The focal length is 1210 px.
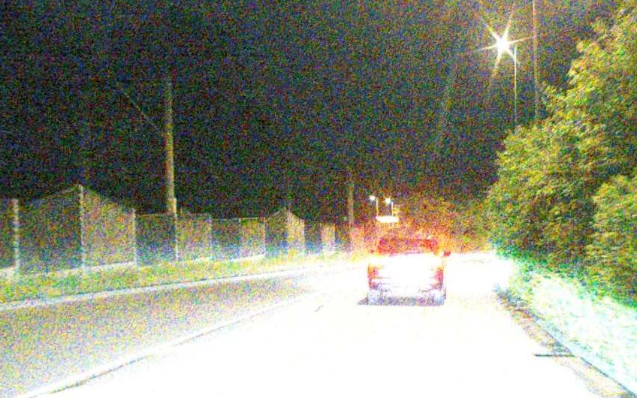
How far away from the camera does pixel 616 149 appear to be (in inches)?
773

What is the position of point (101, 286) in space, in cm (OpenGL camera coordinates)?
(-555, -216, -3159)

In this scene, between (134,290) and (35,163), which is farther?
(35,163)

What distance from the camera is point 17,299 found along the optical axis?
87.1 ft

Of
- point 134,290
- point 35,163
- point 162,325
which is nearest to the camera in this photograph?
point 162,325

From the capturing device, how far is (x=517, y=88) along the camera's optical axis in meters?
64.3

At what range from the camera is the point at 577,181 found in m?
21.6

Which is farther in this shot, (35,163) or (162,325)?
(35,163)

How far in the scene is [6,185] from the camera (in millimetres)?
63724

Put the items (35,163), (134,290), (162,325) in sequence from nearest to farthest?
(162,325) → (134,290) → (35,163)

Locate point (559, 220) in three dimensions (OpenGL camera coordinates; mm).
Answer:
(4827, -409, -24088)

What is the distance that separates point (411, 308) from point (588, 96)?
7837 millimetres

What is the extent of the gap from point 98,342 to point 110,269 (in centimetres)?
1579

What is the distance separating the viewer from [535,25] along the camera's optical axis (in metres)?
29.9

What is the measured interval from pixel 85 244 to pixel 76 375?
1904cm

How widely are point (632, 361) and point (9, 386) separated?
6.58 meters

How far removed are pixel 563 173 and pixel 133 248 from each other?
57.9 ft

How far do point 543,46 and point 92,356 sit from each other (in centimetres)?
1698

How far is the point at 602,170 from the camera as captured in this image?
61.5 feet

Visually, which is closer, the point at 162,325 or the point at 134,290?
the point at 162,325

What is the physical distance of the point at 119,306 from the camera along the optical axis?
28.1 metres

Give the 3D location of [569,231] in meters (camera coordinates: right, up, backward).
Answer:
(4.52, -0.56, -21.62)

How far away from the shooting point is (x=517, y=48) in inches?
2536
